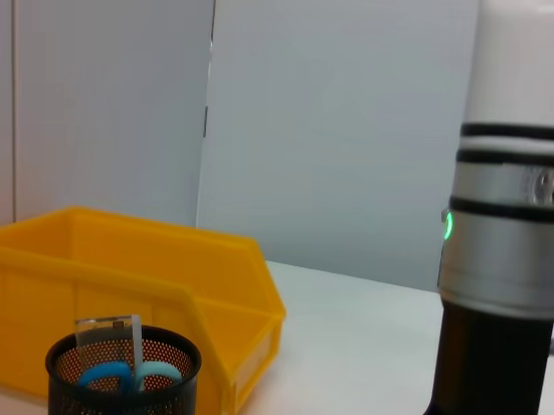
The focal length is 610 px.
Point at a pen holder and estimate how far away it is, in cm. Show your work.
Location: (123, 412)
Opposite edges: (48, 404), (194, 404)
Size in the image = 194 - 48 = 146 px
Physical size ≈ 7.5 cm
Distance = focal length * physical size / size in the image = 610 * 7.5 / 146 = 31.3 cm
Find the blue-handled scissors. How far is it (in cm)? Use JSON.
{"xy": [111, 369], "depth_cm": 30.5}
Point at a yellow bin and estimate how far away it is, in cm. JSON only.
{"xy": [129, 291], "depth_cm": 41.3}
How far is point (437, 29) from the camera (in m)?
0.786
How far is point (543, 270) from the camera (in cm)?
26.3
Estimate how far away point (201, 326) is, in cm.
40.1
